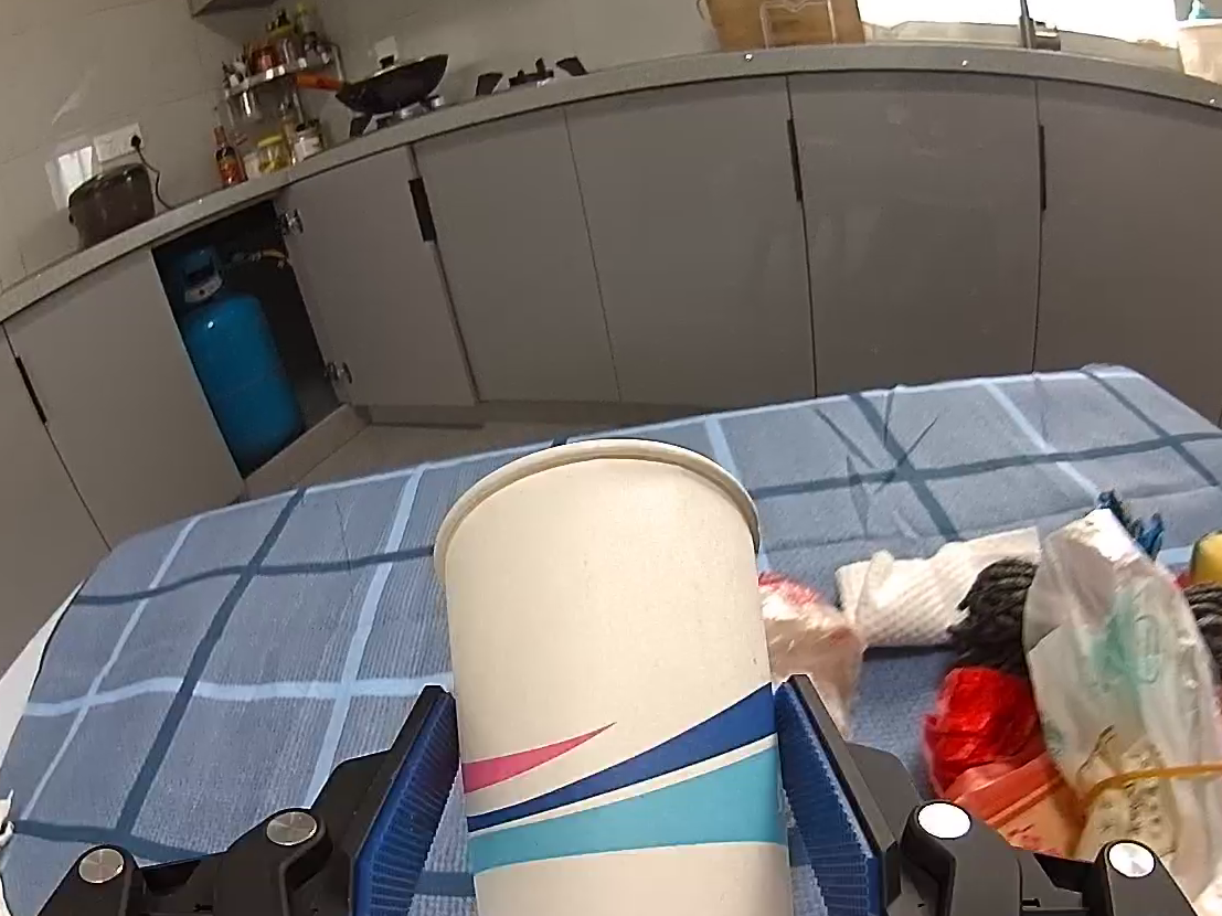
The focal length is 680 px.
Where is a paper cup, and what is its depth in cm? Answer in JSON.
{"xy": [595, 568], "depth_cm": 10.7}
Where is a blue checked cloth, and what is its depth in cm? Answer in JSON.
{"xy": [258, 643], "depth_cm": 34.9}
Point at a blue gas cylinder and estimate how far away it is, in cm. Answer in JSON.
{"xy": [233, 354], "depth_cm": 152.9}
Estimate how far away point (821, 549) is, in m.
0.327
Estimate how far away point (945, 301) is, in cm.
105.3
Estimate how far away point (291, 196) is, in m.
1.471
